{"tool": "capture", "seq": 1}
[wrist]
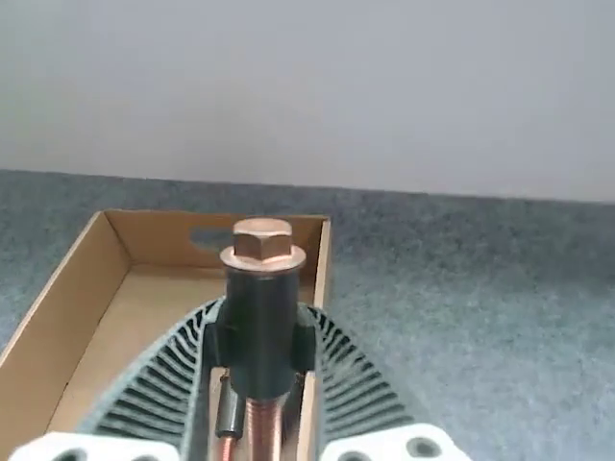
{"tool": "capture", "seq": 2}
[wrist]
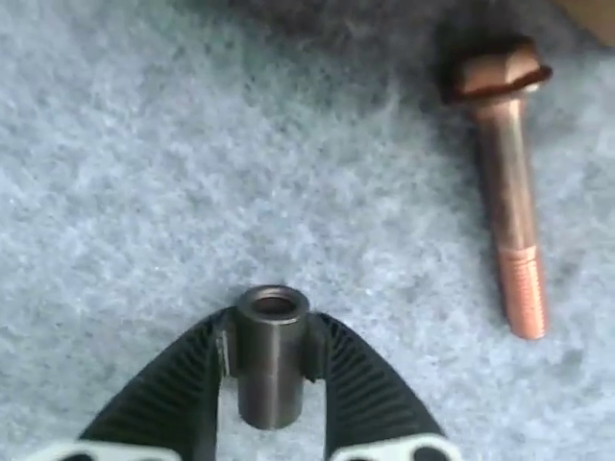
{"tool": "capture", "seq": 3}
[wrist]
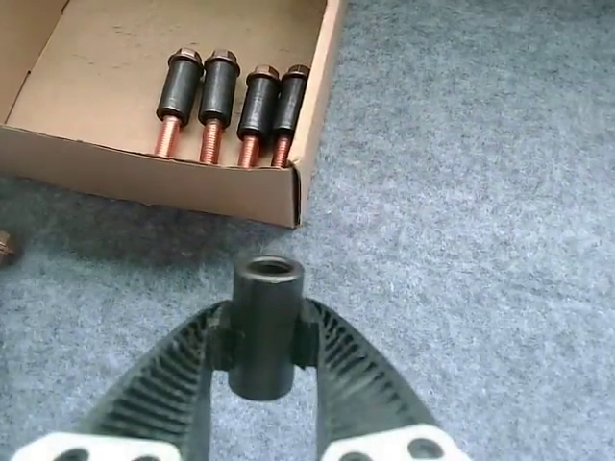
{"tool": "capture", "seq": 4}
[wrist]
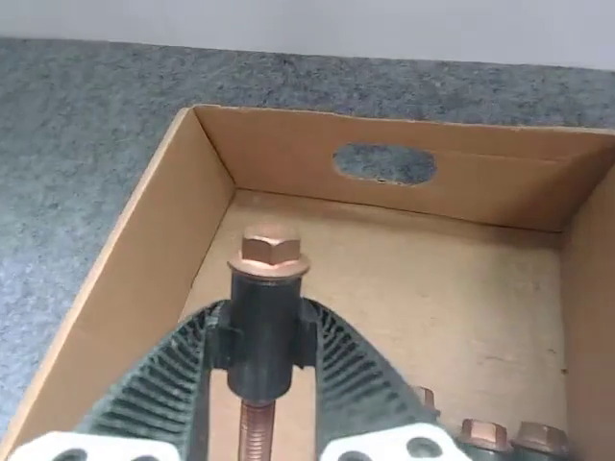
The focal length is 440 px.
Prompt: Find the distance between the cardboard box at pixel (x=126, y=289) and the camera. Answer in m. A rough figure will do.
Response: 0.19 m

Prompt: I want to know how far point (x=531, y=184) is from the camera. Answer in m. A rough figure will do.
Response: 0.20 m

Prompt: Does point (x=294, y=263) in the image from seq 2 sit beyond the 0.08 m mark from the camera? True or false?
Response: true

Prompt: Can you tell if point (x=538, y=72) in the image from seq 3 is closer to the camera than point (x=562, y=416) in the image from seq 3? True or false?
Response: false

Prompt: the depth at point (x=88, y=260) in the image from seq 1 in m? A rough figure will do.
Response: 0.33 m

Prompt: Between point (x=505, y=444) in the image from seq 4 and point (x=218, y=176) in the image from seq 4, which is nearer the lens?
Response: point (x=505, y=444) in the image from seq 4

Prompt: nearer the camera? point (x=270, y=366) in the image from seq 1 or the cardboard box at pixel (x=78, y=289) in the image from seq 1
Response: point (x=270, y=366) in the image from seq 1

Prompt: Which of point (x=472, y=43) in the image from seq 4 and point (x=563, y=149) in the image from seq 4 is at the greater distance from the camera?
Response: point (x=472, y=43) in the image from seq 4

